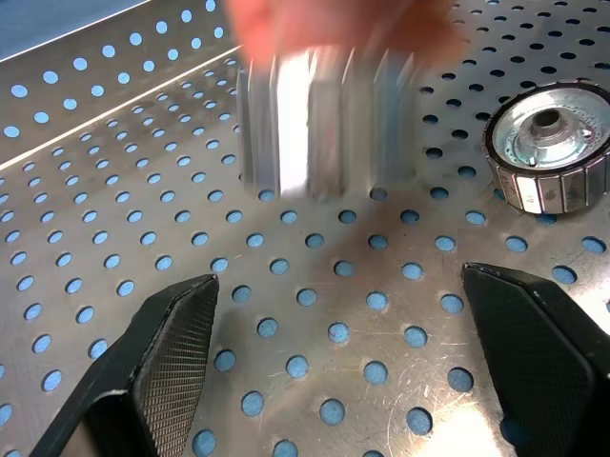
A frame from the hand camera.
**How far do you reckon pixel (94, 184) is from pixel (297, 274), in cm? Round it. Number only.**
11

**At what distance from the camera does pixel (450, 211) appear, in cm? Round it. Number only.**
13

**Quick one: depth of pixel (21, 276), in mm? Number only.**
143

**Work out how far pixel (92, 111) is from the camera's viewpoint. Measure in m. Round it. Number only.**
0.20

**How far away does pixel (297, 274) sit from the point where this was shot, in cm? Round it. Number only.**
12

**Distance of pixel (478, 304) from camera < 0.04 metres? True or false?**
False

